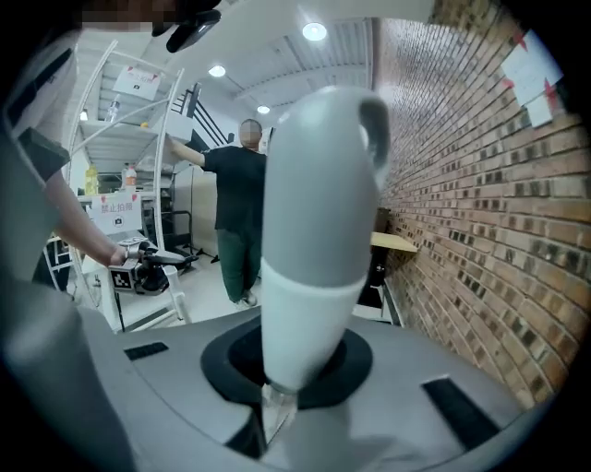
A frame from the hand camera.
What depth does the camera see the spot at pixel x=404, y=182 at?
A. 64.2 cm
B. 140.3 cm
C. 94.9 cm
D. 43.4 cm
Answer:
B
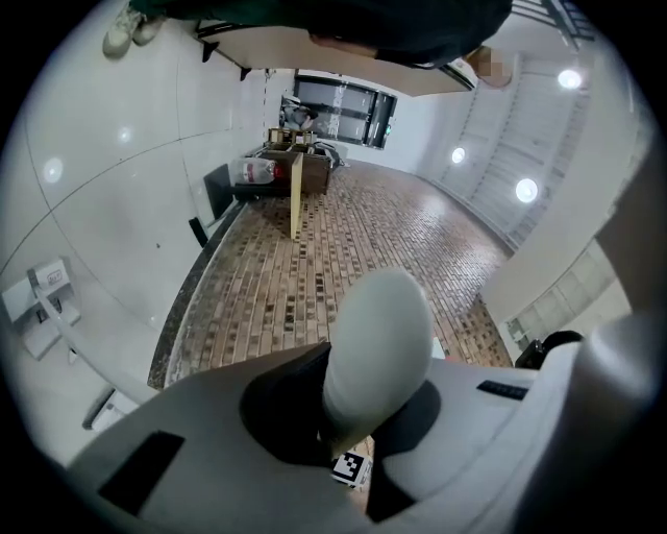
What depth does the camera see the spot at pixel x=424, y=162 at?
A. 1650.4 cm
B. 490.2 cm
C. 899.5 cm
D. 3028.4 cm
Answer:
B
